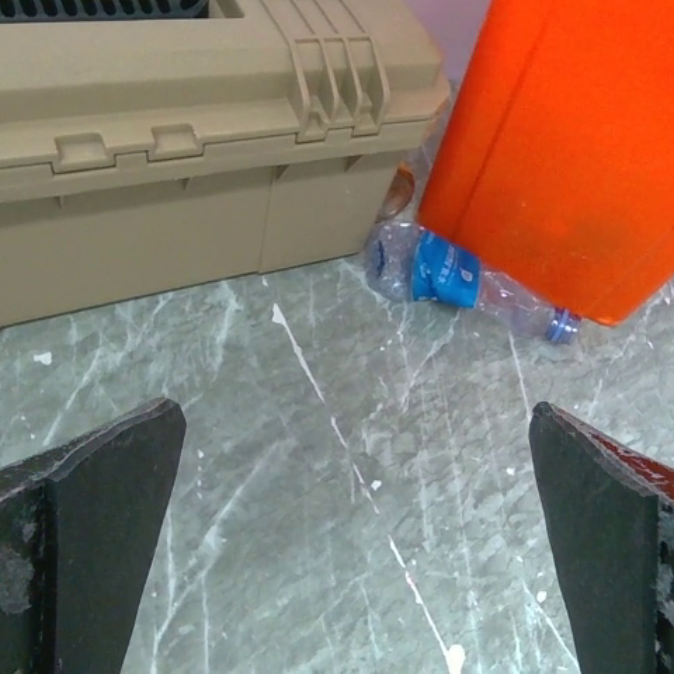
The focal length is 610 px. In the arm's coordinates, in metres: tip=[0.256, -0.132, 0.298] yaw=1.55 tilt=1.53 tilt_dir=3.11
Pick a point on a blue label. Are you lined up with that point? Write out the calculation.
Blue label: at (444, 281)
Where the gripper would land if lowered vertically: (252, 637)
Gap right in the image ~ 0.121 m
Gap up in the image ~ 0.276 m
Image right, in the arm's axes = (cos(yaw), sin(yaw)) = (cos(1.55), sin(1.55)) = (0.021, 1.000)
Image up, in the arm's axes = (-sin(yaw), cos(yaw)) = (-1.000, 0.021)
Move = gap right * image right + gap up * image up = 0.121 * (0.021, 1.000) + 0.276 * (-1.000, 0.021) = (-0.273, 0.127) m
New position = tip + move = (0.256, -0.132) + (-0.273, 0.127) = (-0.017, -0.005) m
Distance to move = sqrt((-0.273)**2 + 0.127**2) = 0.301 m
Lined up (within 0.02 m)? 0.301 >= 0.02, so no
